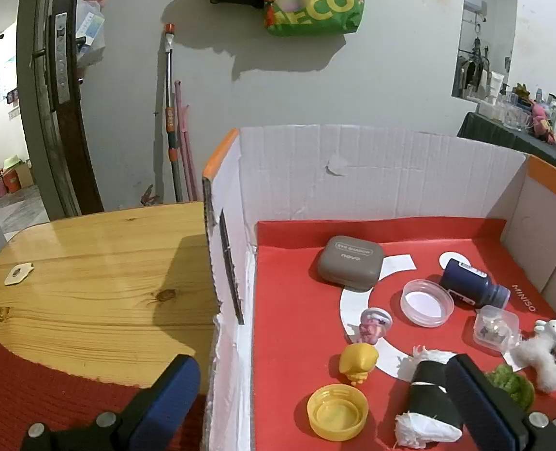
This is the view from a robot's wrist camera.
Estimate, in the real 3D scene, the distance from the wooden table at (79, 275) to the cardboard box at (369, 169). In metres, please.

around 0.290 meters

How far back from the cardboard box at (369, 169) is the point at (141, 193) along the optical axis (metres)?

around 0.994 meters

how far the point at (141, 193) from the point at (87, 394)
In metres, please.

around 1.207 meters

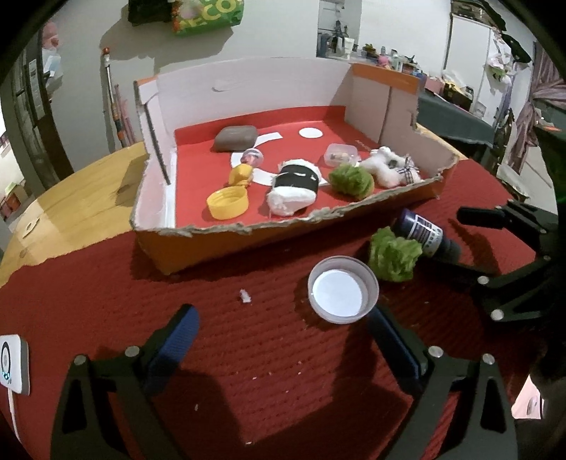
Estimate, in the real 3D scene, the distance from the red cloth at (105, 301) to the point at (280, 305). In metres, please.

around 0.123 meters

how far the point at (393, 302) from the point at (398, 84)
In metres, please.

around 0.236 meters

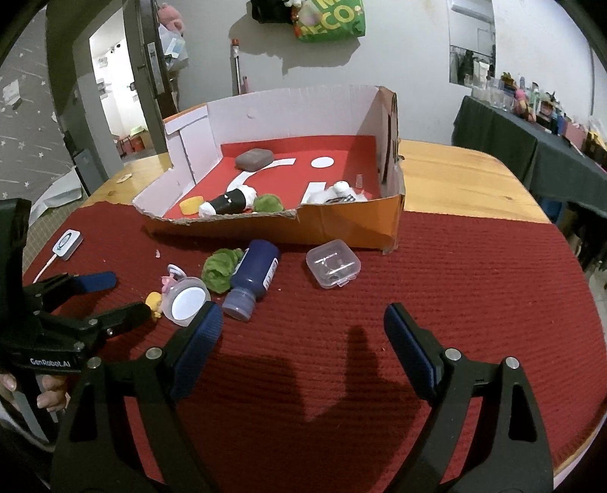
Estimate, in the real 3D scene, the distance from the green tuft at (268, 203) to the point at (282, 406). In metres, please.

around 0.160 meters

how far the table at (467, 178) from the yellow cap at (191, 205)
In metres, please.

around 0.365 meters

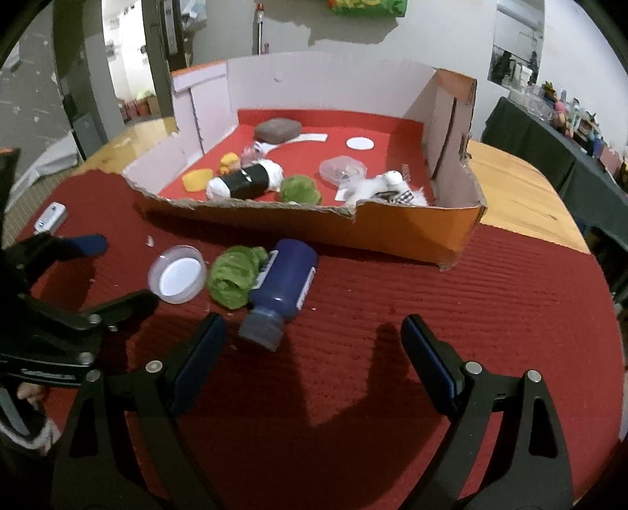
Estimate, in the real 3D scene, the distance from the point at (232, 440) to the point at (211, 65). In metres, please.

around 0.315 meters

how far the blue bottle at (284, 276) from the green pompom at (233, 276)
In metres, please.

around 0.026 meters

